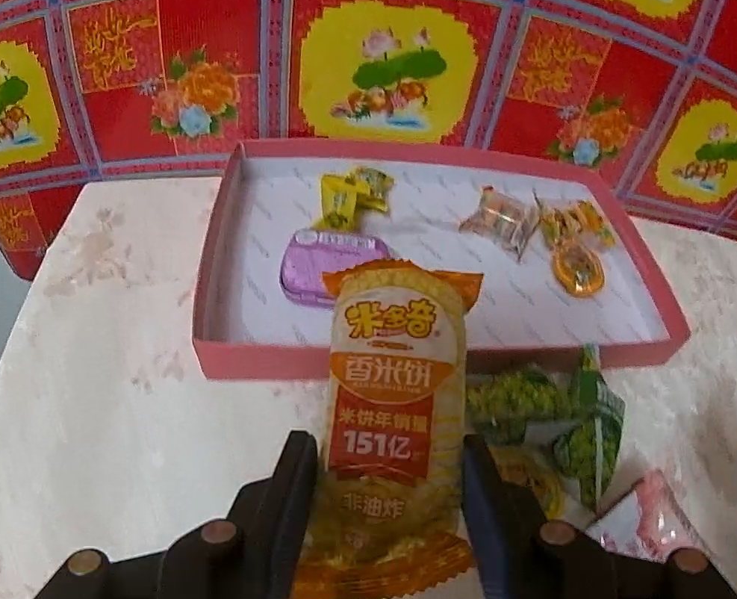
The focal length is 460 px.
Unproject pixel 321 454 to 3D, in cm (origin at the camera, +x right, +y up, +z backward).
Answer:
(-1.2, -3.9, -11.1)

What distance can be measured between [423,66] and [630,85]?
0.16m

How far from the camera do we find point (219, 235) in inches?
10.04

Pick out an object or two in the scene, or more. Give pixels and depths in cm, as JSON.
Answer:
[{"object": "pink tray", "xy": [526, 308], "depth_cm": 26.7}, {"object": "rice-cracker pack", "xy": [393, 407], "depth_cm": 11.3}]

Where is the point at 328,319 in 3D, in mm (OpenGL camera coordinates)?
(-22, -11, -244)

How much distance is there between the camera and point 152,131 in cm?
28.8

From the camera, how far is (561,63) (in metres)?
0.27

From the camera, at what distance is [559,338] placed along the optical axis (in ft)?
0.84

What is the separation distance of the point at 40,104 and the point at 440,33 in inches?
11.20

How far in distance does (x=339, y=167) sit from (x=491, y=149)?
0.12 metres

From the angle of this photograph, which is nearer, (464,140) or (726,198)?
(464,140)

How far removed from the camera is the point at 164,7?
0.719 feet

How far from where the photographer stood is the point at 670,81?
10.36 inches

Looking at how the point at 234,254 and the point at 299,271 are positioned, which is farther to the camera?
the point at 234,254

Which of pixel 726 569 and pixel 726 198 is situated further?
pixel 726 198

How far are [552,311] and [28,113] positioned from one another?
399mm

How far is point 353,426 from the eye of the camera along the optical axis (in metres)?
0.11

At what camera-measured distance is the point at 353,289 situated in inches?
5.29
